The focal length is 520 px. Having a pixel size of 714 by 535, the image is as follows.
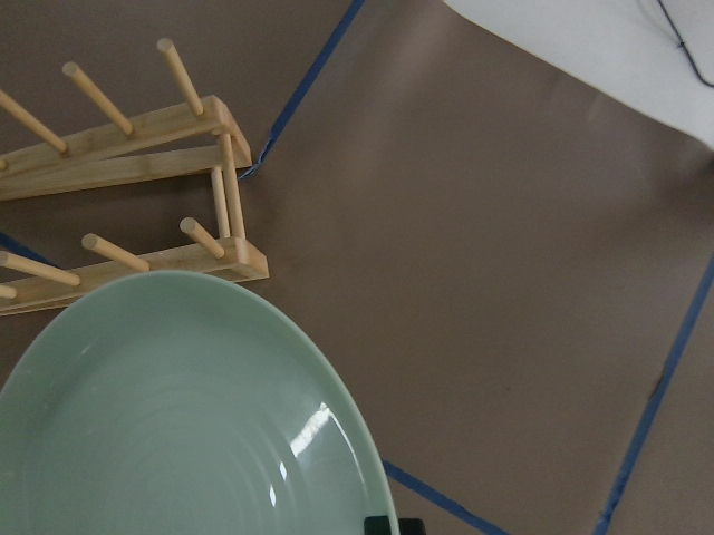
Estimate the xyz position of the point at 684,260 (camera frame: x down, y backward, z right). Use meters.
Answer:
(-0.009, -0.465, 0.294)

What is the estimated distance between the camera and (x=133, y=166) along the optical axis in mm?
442

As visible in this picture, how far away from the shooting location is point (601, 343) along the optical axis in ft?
1.48

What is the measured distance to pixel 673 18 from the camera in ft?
2.04

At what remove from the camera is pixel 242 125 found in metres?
0.47

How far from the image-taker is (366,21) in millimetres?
491

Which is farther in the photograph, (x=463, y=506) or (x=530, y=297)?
(x=530, y=297)

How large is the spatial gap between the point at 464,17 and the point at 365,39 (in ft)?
0.32

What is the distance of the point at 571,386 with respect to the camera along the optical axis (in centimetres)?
44.5

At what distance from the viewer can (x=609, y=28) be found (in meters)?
0.62

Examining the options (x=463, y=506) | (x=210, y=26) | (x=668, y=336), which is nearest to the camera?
(x=463, y=506)

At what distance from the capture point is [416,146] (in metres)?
0.47

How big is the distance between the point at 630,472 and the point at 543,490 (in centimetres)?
7.7

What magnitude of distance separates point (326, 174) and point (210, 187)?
0.340ft

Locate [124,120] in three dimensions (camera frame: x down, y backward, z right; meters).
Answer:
(-0.107, -0.370, -0.167)

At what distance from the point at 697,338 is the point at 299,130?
0.40m

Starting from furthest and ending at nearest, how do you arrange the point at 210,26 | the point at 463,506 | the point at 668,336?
the point at 210,26, the point at 668,336, the point at 463,506

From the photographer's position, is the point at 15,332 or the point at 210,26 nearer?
the point at 15,332

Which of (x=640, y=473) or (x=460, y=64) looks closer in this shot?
(x=640, y=473)

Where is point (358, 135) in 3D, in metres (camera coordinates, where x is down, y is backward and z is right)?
(-0.124, -0.474, 0.001)

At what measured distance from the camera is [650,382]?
1.469 ft

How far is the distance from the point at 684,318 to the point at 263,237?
0.38 meters

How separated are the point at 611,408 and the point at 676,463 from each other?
0.231 feet
